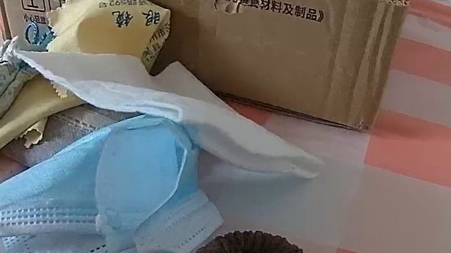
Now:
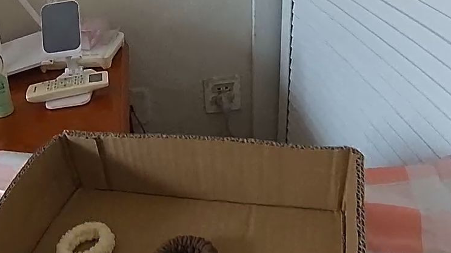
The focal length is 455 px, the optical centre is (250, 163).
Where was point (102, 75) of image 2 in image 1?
out of view
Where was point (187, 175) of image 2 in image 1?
out of view
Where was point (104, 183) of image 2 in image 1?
out of view
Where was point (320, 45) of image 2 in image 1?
out of view
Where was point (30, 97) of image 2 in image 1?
out of view
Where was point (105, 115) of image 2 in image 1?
out of view
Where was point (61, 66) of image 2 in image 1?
out of view
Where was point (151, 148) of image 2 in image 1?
out of view
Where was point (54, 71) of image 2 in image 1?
out of view
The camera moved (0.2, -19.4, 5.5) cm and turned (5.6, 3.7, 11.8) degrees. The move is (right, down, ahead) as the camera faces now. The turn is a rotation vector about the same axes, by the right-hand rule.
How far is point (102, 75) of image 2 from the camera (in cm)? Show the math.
In image 1: out of view, so can't triangulate
Depth by eye ≈ 68.5 cm
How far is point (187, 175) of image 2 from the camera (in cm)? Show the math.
In image 1: out of view, so can't triangulate
Depth by eye ≈ 37.6 cm
